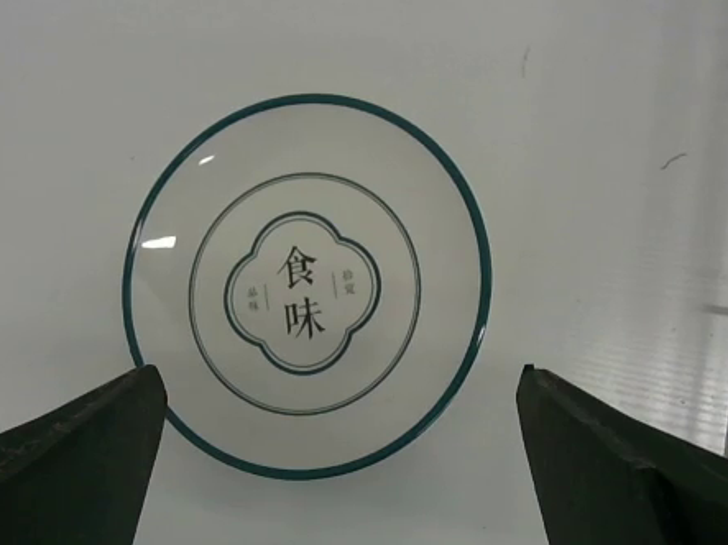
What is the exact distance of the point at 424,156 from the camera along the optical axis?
1.033 feet

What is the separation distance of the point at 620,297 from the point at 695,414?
0.06 metres

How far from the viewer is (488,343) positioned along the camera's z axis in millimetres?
293

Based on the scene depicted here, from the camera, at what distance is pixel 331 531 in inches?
11.70

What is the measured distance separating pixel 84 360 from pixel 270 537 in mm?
138

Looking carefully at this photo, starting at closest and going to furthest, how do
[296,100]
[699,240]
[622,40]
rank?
[699,240] < [622,40] < [296,100]

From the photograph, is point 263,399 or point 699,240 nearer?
point 699,240

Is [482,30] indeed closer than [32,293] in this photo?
Yes

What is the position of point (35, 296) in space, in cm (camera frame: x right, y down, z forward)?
(-18.4, 1.3, 35.8)

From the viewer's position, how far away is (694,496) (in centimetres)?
7.1

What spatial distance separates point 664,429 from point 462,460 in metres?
0.09

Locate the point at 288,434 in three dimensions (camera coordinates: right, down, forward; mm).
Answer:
(-37, 79, 309)

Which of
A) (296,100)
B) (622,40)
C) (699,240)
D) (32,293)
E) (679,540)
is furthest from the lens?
(32,293)

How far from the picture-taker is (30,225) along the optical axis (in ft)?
1.20

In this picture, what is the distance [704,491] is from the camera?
0.239 feet

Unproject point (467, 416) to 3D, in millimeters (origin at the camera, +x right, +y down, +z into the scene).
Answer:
(47, 66, 291)

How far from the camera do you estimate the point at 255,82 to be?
13.55 inches

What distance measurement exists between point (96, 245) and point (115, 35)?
12.2 cm

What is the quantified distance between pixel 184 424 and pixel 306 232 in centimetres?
11.5

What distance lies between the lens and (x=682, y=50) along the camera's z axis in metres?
0.29

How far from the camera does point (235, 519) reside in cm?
30.9

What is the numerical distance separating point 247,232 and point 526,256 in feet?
0.46
